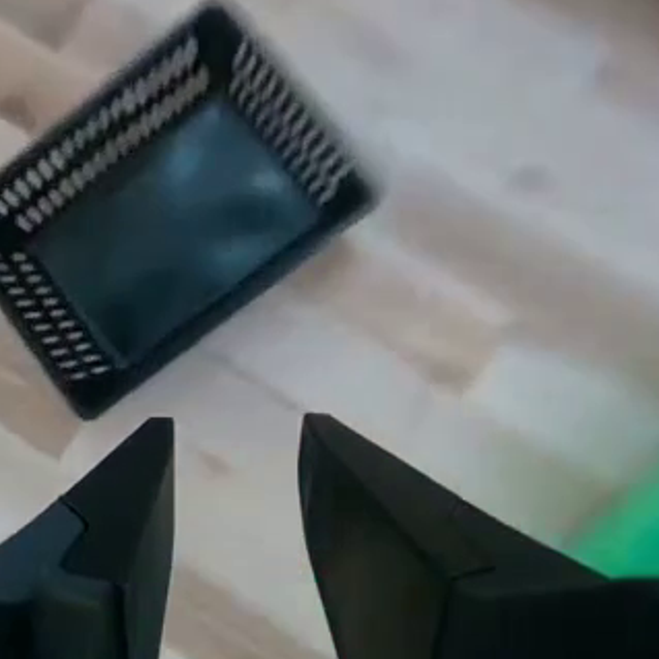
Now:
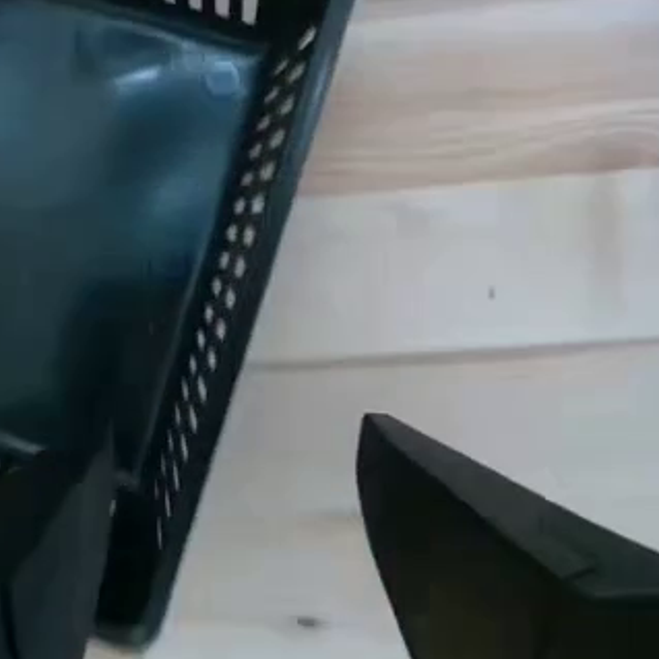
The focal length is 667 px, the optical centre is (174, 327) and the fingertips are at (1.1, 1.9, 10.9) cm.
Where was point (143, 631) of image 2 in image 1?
[91, 413]
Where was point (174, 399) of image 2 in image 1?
[170, 334]
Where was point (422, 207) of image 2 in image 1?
[338, 333]
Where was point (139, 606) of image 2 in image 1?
[94, 402]
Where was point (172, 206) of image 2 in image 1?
[230, 259]
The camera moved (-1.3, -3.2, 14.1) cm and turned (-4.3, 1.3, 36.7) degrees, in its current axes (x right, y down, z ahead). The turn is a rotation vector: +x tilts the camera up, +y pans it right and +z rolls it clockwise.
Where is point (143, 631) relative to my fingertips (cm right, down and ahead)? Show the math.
Match in image 1: (91, 413)
Lens distortion: small
With the camera's turn undone = (91, 413) rotated by (4.3, -1.3, -36.7) degrees = (129, 403)
Shift in y = 403 - 631 = -228 px
Pixels from centre = 403 - 327 = 76 px
Depth = (focal length * move down - pixels from centre * move ahead) / shift = (667 * (-3.2) - 76 * 14.1) / (-228) = (-2134.4 - 1071.6) / (-228) = -3206 / (-228) = 14.1 cm
Right of the camera = (x - centre x) * depth / focal length = (143 - 174) * 14.1 / 667 = -0.7 cm
Down from the camera = (y - centre y) * depth / focal length = (631 - 327) * 14.1 / 667 = 6.4 cm
From the fingertips = (right, down, depth) - fingertips = (-0.7, 6.4, 14.1) - (1.1, 1.9, 10.9) = (-1.8, 4.5, 3.2) cm
Would the fingertips close on that exact spot? no
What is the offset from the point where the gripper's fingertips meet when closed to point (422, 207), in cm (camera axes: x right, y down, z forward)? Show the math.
Match in image 1: (338, 333)
Lens distortion: small
With the camera's turn undone = (338, 333) rotated by (4.3, -1.3, -36.7) degrees = (280, 191)
Shift in x = 280 - 422 = -142 px
Pixels from centre = 280 - 174 = 106 px
Depth = (focal length * move right - pixels from centre * move ahead) / shift = (667 * (-1.3) - 106 * 14.1) / (-142) = (-867.1 - 1494.6) / (-142) = -2361.7 / (-142) = 16.6 cm
Right of the camera = (x - centre x) * depth / focal length = (422 - 174) * 16.6 / 667 = 6.2 cm
Down from the camera = (y - centre y) * depth / focal length = (207 - 327) * 16.6 / 667 = -3.0 cm
From the fingertips = (right, down, depth) - fingertips = (6.2, -3.0, 16.6) - (1.1, 1.9, 10.9) = (5.1, -4.9, 5.7) cm
Would the fingertips close on that exact spot? no
